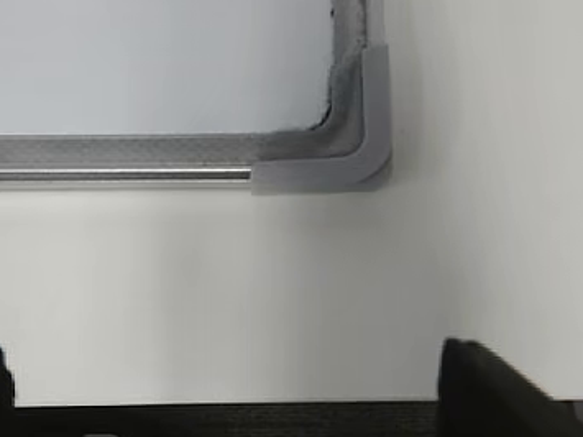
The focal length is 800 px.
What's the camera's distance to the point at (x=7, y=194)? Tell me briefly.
0.277 metres from the camera.
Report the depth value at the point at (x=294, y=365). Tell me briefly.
About 0.272 metres from the camera.
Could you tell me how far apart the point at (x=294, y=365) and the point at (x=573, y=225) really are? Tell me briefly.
About 0.105 metres, straight-line.
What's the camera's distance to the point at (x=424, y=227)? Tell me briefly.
Roughly 0.279 metres from the viewpoint.
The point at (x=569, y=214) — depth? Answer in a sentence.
I'd estimate 0.280 metres.
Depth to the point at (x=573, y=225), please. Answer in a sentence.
The camera is 0.280 metres from the point at (x=573, y=225).
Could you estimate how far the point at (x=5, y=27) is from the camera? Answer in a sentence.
I'd say 0.280 metres.
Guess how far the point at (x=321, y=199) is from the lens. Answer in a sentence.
The point at (x=321, y=199) sits about 0.279 metres away.
